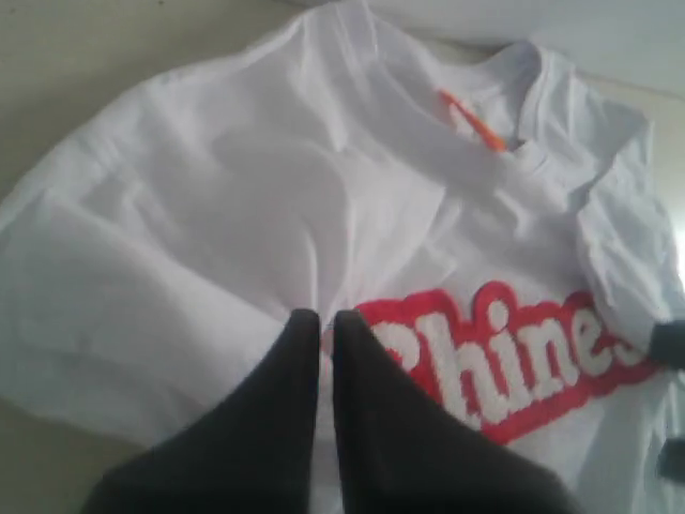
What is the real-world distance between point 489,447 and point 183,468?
0.04m

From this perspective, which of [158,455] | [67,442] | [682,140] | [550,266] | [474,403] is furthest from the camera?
[682,140]

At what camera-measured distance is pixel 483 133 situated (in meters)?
0.30

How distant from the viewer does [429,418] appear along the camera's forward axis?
0.08 meters

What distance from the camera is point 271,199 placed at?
0.22m

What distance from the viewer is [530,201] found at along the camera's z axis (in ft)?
1.08

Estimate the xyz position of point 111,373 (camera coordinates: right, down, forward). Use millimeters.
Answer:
(-73, 45, 171)

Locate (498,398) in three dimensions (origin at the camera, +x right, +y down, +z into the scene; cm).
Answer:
(8.3, 8.7, 27.9)

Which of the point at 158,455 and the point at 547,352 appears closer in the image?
the point at 158,455

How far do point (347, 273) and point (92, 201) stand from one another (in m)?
0.10

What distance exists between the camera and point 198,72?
0.707ft

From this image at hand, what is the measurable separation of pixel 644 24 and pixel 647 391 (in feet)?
0.88

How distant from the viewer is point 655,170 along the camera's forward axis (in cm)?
47.7

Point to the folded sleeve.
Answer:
[162, 311]

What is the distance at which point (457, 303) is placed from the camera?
28.0cm

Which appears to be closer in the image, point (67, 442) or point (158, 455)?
point (158, 455)

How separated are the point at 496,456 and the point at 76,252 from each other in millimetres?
149

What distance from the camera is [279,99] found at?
240mm
